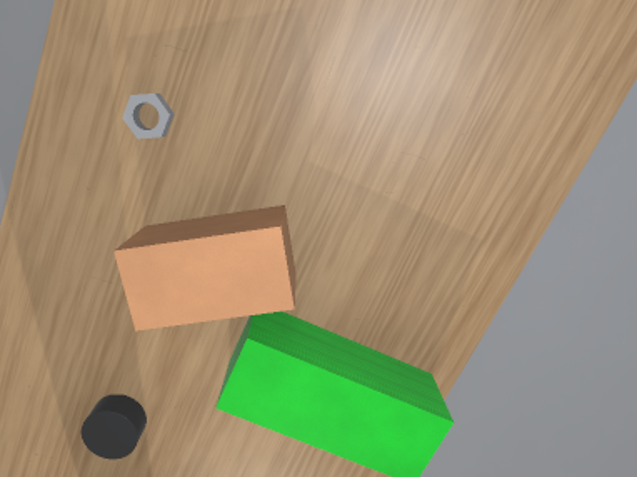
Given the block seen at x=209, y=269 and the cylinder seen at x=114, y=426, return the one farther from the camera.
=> the cylinder
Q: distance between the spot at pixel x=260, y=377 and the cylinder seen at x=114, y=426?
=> ~134mm
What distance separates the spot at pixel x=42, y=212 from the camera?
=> ~371mm
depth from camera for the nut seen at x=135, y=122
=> ~348mm
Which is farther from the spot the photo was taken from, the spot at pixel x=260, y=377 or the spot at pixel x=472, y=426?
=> the spot at pixel x=472, y=426
